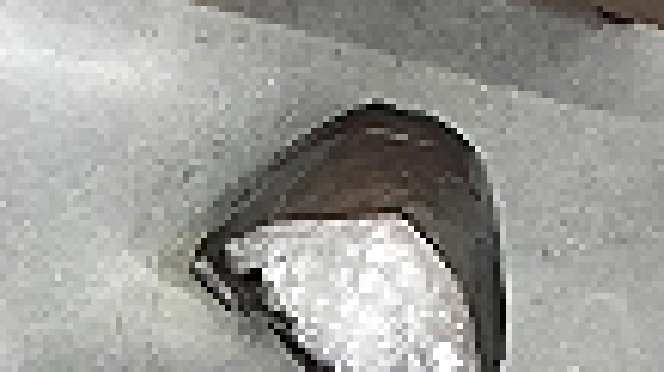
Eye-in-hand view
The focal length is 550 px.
point (429, 125) depth	60.8 centimeters
closer to camera (point (246, 94) vs point (100, 192))	point (100, 192)
point (411, 222) camera distance	43.9 centimeters
point (15, 179) range from camera	54.7 centimeters
real distance point (15, 179) to point (429, 125)	43.8 centimeters
3D dist point (453, 143) to point (100, 192)	38.6 centimeters
depth reading for point (222, 21)	67.0 centimeters
